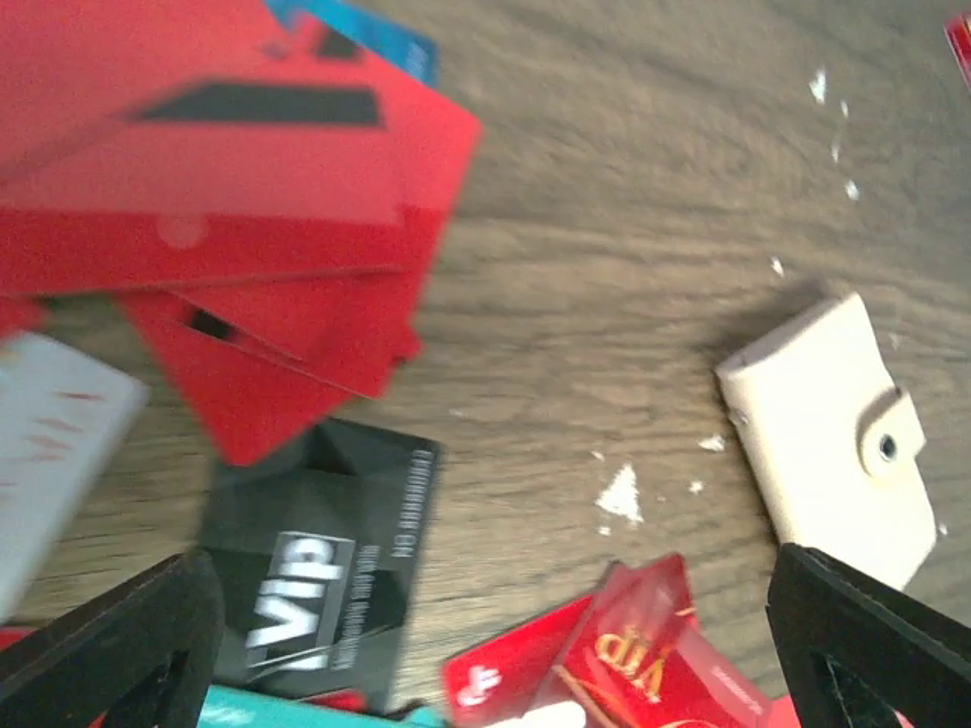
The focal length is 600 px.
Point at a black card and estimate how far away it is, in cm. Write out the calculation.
Position in the image: (311, 531)
Edge pixels: (278, 695), (335, 421)
Apparent size = sqrt((335 - 278)^2 + (695 - 421)^2) = 280 px
Real size: about 6.3 cm
Depth = focal length * real size / apparent size = 600 * 6.3 / 280 = 13.5 cm
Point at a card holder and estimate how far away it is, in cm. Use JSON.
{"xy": [830, 433], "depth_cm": 20.1}
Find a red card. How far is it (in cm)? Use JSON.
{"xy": [493, 678], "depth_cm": 15.6}
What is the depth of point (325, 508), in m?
0.142
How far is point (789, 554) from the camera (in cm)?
8.9
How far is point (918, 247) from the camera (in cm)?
26.7
